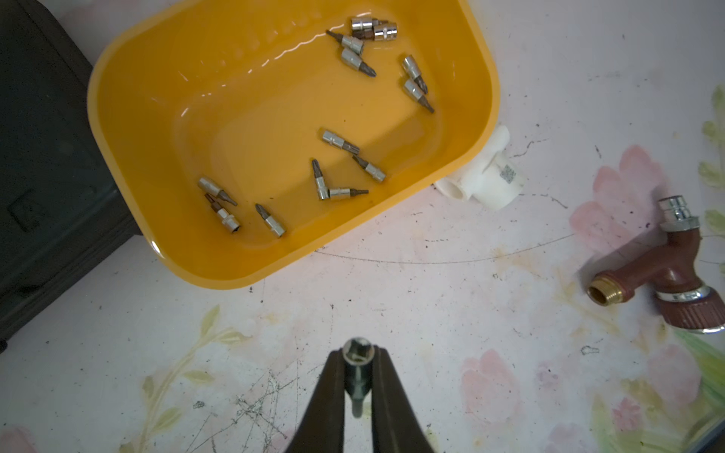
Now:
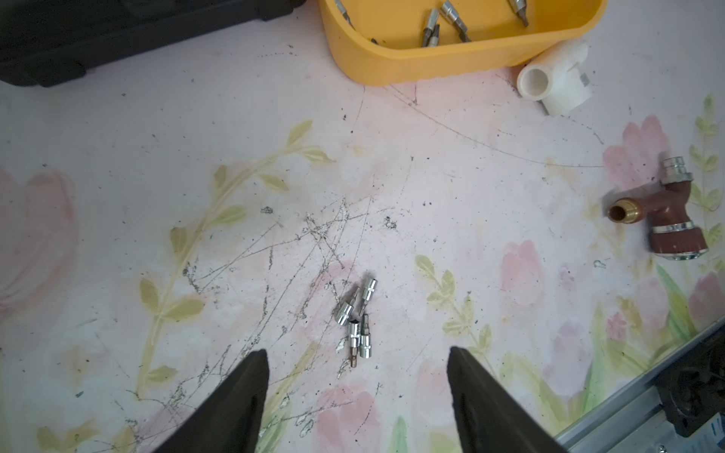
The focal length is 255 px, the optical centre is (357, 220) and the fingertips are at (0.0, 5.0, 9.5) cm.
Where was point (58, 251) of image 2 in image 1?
out of view
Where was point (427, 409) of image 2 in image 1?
out of view
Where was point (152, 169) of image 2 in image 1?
[88, 400]
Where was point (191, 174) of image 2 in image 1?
[122, 393]
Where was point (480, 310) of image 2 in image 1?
[446, 441]
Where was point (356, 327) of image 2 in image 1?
out of view
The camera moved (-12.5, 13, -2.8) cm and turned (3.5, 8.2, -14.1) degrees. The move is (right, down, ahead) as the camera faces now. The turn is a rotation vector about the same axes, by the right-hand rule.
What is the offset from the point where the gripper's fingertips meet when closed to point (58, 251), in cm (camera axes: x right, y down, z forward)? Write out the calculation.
Same point in image 1: out of view, so can't triangulate
Depth by eye ≈ 18.7 cm
Right of the camera ≈ -22.1 cm
Down from the camera ≈ 2.1 cm
From the fingertips = (right, down, depth) − fingertips = (-22.1, 2.1, 18.7) − (0.0, 5.0, 9.5) = (-22.1, -2.9, 9.2) cm
If I closed now, would that point be between the fingertips? no
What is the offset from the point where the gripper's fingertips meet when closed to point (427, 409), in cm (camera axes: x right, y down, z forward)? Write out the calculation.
Same point in image 1: out of view, so can't triangulate
Depth by eye ≈ 24.2 cm
Right of the camera ≈ 6.6 cm
Down from the camera ≈ 16.8 cm
From the fingertips = (right, down, depth) − fingertips = (6.6, 16.8, 24.2) − (0.0, 5.0, 9.5) = (6.6, 11.8, 14.7) cm
If I closed now, would that point be between the fingertips? no
